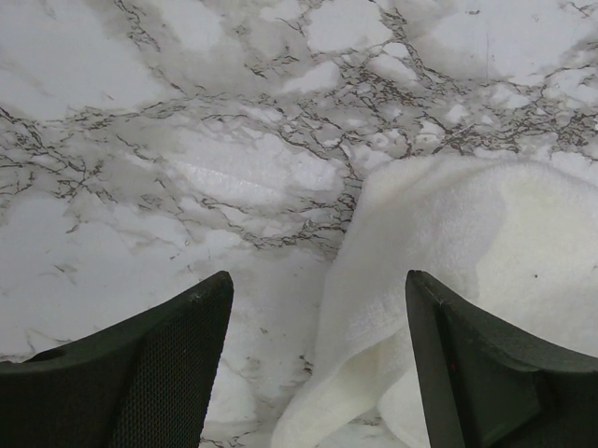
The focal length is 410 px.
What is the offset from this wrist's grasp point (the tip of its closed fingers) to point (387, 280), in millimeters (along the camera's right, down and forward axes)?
(38, 8, 55)

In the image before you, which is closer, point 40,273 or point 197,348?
point 197,348

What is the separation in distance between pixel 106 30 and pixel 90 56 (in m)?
0.020

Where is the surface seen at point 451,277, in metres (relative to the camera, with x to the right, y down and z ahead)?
(0.076, 0.027, 0.194)

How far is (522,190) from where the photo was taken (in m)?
0.256

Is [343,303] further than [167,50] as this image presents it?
No

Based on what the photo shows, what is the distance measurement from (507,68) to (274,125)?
17.2 cm

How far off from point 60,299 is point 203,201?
0.377 ft

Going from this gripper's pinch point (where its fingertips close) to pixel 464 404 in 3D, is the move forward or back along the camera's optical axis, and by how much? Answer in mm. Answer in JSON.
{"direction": "back", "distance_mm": 68}

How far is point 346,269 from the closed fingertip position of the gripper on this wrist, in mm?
104

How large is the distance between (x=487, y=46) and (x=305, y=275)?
0.209 m

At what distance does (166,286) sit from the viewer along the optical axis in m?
0.284

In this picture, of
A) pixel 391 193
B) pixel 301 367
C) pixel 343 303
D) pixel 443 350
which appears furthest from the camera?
pixel 301 367

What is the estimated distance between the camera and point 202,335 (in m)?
0.116

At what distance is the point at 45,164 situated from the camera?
0.279 metres

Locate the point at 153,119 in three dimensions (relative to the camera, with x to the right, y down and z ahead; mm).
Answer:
(-95, -69, 278)

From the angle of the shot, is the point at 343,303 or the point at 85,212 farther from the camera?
the point at 85,212

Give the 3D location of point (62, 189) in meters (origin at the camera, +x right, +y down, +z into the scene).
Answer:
(-0.154, -0.023, 0.280)

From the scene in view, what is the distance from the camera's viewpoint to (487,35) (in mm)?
276

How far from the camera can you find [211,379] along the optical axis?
12.4cm

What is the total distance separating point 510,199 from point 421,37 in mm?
128

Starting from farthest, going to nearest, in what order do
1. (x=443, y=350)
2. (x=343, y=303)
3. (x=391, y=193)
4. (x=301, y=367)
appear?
1. (x=301, y=367)
2. (x=391, y=193)
3. (x=343, y=303)
4. (x=443, y=350)

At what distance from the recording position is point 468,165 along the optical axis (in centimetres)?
27.4

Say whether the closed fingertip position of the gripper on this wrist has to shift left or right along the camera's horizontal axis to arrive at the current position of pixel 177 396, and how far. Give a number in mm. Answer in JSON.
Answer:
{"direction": "left", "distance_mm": 36}

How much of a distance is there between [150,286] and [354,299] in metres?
0.146

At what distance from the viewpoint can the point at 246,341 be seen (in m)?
0.287

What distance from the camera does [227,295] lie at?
14.4 centimetres
